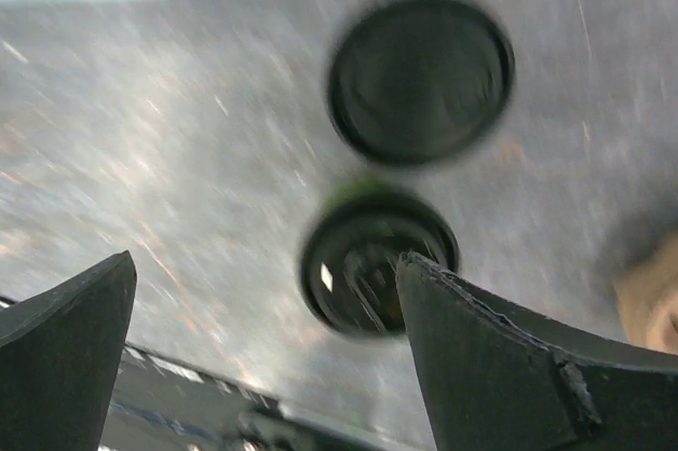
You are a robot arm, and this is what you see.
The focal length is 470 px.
Question: If the gripper's shell got scuffed by the lid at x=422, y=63, which side, left or right in the camera's view, would the scuff least likely be on?
Answer: left

Question: Suppose the brown cup carrier slid a tiny bit right within the picture. Would its on-screen distance from the lid grow?
Answer: yes

Question: If a tool sits on the right side of the brown cup carrier in the camera's view and pushes it sideways, will the brown cup carrier move away from the gripper?
Answer: no

